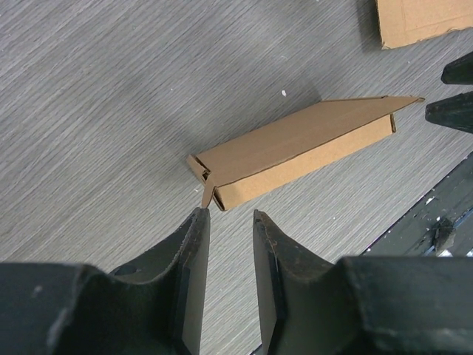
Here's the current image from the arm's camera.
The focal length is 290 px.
| end effector to the box at (247, 166) axial | 28 millimeters |
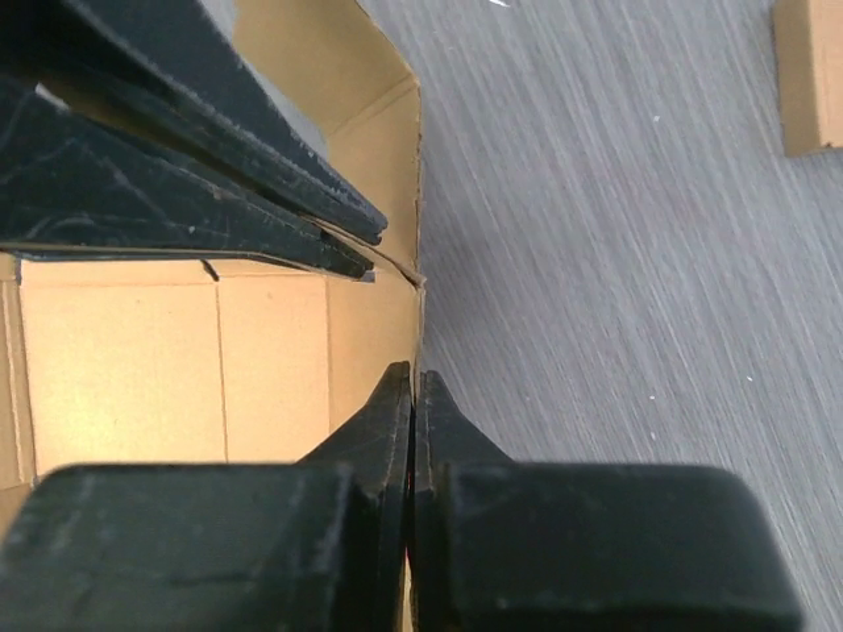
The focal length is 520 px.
| end effector to the box at (809, 25) axial | 193 millimeters |
